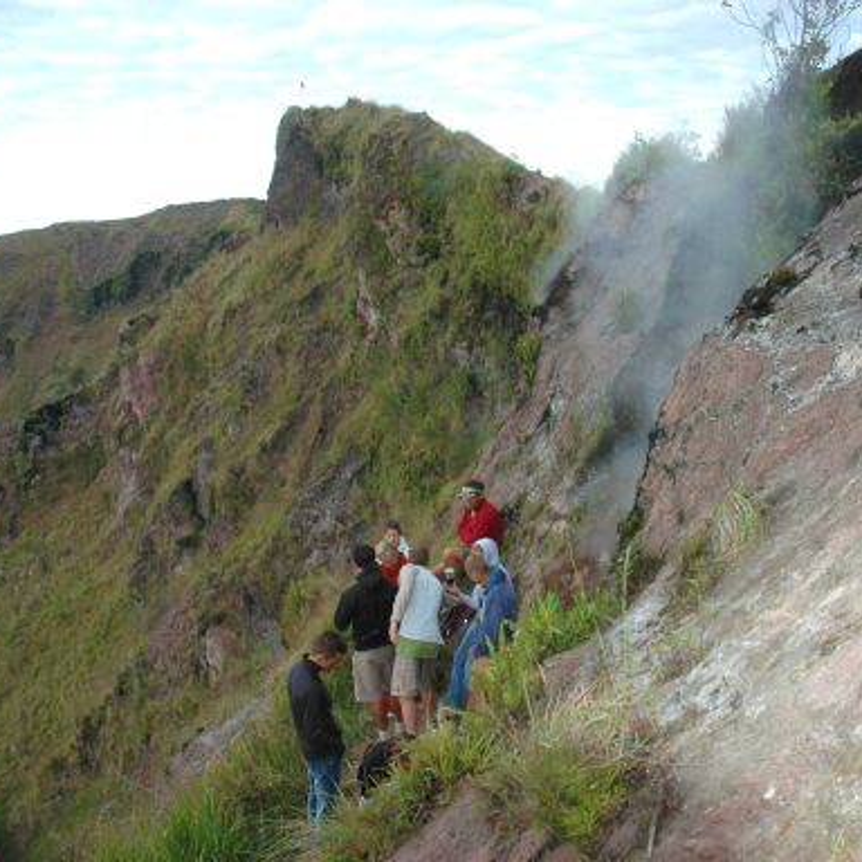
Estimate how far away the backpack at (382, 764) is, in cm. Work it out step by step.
Opposite edges: (394, 738), (361, 797)
Physical span ~ 40.3 cm
Span in pixels = sqrt((394 - 361)**2 + (797 - 738)**2) = 68 px
Focal length ~ 1100 px
Distance = focal length * physical span / span in pixels = 1100 * 40.3 / 68 = 651.9 cm
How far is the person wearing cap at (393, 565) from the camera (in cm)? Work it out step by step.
Opposite edges: (398, 544), (382, 575)
Physical span ~ 31.0 cm
Span in pixels = sqrt((398 - 382)**2 + (575 - 544)**2) = 35 px
Distance = focal length * physical span / span in pixels = 1100 * 31.0 / 35 = 974.3 cm
